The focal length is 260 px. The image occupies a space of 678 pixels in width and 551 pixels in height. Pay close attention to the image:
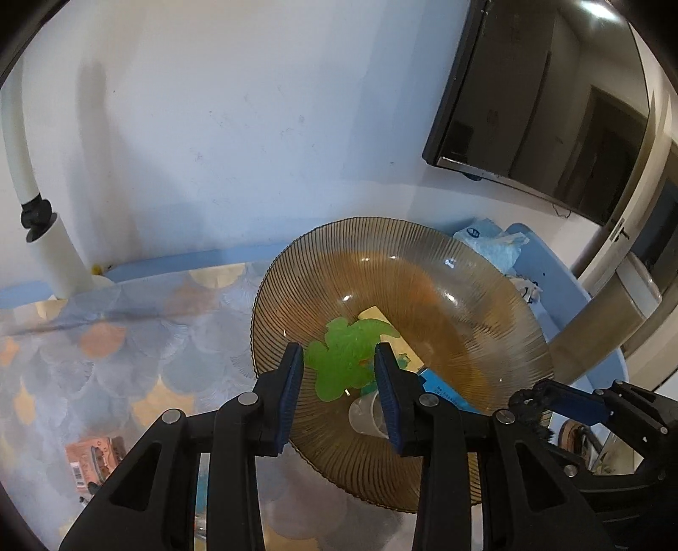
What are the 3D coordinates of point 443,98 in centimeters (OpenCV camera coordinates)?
(8.3, -14.3, 15.1)

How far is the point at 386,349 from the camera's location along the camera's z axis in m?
0.108

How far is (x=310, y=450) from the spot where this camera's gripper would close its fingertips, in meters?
0.064

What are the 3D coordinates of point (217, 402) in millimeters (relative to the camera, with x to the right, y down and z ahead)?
(-94, 94, 176)

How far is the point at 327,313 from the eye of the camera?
240 mm

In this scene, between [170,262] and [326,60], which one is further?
[170,262]

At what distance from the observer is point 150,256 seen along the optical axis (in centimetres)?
25.4

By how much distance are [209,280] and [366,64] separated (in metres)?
0.264

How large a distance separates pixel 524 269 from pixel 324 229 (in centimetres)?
39.8

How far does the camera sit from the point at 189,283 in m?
0.218

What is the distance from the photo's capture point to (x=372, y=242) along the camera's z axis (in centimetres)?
26.5

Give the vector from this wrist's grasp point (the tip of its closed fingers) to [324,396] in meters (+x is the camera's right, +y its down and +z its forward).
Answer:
(-0.009, 0.050, 0.052)

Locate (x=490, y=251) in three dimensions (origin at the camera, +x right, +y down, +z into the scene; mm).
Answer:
(230, -48, 338)

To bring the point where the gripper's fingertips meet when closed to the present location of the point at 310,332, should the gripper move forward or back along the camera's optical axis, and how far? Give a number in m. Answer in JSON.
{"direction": "forward", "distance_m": 0.089}

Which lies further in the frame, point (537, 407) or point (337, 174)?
point (337, 174)

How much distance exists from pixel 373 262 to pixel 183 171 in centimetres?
21.8

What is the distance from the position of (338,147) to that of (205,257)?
19.8cm

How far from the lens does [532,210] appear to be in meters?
0.479

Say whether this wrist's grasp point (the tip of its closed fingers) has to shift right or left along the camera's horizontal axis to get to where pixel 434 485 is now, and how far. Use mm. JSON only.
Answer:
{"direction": "right", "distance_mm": 23}

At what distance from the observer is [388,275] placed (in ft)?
0.918

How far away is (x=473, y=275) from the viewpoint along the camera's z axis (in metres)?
0.276

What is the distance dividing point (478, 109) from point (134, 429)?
0.379 meters

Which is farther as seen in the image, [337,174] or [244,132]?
[337,174]

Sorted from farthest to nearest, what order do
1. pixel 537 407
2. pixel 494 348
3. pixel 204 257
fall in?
pixel 204 257 → pixel 494 348 → pixel 537 407

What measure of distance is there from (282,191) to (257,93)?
11.4 centimetres

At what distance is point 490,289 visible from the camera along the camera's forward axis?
266 mm

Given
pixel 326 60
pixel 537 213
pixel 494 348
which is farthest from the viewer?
pixel 537 213
